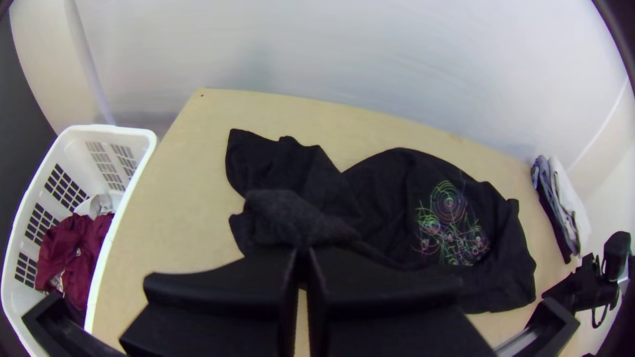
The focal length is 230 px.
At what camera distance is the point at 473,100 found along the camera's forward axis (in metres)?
0.429

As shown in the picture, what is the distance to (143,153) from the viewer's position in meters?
0.396

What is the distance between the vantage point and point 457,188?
1.069 feet

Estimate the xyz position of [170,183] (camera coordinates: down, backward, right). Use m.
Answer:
(0.001, -0.303, -0.196)

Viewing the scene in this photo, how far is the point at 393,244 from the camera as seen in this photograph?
277 mm

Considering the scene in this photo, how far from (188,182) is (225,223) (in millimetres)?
91

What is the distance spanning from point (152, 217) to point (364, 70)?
1.577ft

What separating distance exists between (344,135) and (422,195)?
0.548 ft

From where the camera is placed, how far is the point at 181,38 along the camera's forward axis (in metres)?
0.380

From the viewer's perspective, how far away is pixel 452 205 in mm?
312

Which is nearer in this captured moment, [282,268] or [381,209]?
[282,268]

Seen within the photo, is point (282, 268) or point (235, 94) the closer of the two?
point (282, 268)

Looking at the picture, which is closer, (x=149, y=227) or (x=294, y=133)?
(x=149, y=227)

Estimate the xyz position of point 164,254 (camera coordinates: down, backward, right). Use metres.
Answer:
(0.092, -0.244, -0.176)

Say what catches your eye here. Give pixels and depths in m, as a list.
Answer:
- white basket [142, 142]: 0.373 m
- t-shirt [370, 198]: 0.311 m

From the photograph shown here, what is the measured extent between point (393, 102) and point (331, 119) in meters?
0.195

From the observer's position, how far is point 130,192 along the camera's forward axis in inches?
11.45

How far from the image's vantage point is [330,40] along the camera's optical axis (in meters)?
0.389
